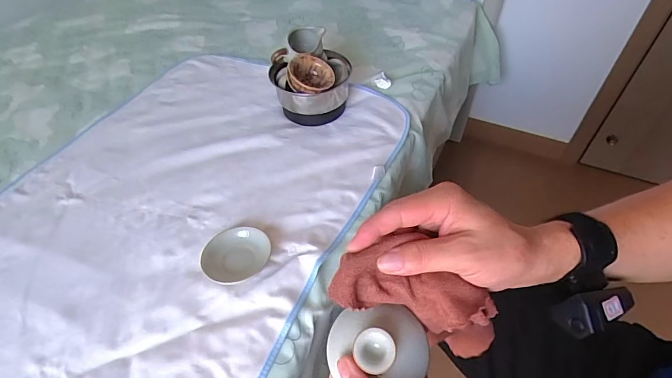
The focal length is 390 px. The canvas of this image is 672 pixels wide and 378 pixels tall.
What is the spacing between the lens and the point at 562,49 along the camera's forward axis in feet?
4.30

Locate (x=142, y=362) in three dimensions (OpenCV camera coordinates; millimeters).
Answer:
(-237, 214, 474)

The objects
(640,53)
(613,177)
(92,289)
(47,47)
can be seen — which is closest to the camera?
(92,289)

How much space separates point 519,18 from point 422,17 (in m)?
0.33

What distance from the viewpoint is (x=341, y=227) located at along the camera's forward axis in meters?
0.61

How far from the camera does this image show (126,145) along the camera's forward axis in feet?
2.45

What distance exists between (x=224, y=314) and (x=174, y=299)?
0.07m

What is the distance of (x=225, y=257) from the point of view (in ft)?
1.83

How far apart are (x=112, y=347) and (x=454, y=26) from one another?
3.534 feet

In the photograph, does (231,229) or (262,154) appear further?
(262,154)

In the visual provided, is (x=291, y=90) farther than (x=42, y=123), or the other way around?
(x=42, y=123)

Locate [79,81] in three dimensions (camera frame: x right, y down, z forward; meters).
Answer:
(-0.595, -0.250, 0.896)

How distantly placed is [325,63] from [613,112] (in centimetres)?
102.6

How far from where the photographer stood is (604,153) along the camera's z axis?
134.8cm

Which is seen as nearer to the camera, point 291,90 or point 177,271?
point 177,271

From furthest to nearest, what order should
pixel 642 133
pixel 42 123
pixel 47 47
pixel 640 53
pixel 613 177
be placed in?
pixel 613 177, pixel 642 133, pixel 640 53, pixel 47 47, pixel 42 123

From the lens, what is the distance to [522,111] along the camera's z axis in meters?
1.40

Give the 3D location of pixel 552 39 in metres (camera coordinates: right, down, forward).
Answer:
(0.717, -0.495, 1.279)

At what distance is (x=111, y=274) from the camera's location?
556 mm

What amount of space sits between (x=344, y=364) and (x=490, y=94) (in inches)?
49.36

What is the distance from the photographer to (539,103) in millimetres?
1394

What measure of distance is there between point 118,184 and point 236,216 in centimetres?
23.6

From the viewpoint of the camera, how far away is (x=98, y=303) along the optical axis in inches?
20.79
